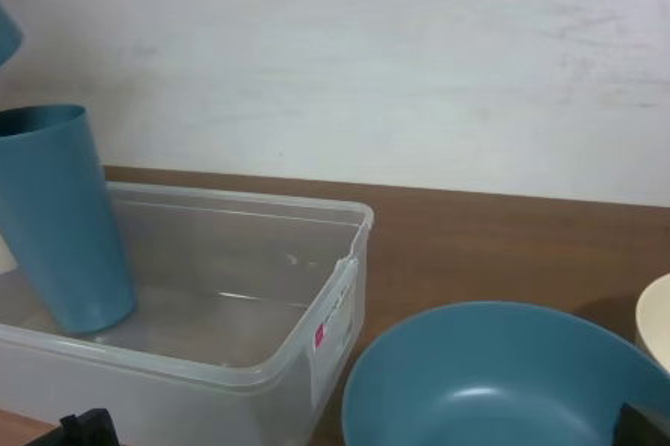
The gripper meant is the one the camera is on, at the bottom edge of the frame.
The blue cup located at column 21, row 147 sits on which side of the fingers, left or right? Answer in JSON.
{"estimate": "left"}
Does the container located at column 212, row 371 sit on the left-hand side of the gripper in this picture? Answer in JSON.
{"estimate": true}
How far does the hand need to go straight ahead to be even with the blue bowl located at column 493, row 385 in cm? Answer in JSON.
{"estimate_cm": 17.9}
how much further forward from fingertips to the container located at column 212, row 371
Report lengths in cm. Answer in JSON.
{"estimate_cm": 11.1}
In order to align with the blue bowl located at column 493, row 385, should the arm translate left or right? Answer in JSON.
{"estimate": "right"}
